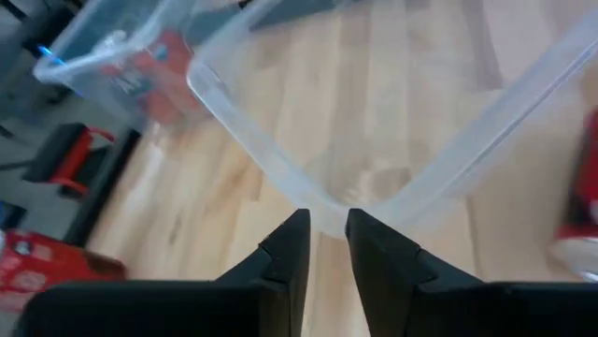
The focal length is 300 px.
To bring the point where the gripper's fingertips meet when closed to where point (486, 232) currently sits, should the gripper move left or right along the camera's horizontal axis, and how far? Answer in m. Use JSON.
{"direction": "right", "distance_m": 0.127}

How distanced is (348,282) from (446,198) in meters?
0.104

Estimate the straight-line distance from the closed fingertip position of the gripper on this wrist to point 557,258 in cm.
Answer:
18.6

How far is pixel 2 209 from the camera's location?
2006mm

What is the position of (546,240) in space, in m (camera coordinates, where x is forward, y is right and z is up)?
(0.206, 0.168, -0.047)

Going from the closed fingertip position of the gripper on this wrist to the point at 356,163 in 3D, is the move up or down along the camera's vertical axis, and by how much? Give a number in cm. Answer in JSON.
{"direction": "up", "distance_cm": 2.7}

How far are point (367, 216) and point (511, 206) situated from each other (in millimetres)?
186

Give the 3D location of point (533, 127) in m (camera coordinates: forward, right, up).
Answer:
(0.247, 0.191, 0.036)

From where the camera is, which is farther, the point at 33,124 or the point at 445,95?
the point at 33,124

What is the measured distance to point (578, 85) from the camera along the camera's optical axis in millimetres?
249

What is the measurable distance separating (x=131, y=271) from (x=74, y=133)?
1.752m

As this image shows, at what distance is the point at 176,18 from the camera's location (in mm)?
338

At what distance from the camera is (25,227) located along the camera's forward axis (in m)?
2.018

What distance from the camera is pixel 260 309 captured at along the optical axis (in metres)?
0.035

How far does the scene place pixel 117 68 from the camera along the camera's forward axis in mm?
352

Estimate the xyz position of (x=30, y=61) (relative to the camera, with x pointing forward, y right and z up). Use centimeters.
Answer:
(277.9, -251.9, 101.9)

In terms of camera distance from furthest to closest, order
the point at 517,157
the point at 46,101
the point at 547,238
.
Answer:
the point at 46,101 > the point at 517,157 > the point at 547,238

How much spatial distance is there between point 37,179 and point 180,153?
1674mm

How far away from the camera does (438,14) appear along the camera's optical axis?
13.91 inches

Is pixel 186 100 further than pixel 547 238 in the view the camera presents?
Yes

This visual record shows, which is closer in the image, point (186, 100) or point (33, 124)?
point (186, 100)

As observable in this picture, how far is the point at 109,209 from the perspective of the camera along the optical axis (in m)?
0.409

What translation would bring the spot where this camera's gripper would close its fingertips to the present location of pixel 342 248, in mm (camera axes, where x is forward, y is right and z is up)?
(149, 25, -47)

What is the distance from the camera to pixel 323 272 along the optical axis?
0.254 metres

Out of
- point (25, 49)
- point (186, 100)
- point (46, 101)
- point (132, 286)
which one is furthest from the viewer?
point (46, 101)

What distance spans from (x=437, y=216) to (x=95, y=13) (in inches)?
20.18

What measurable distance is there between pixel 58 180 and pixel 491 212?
2.012 metres
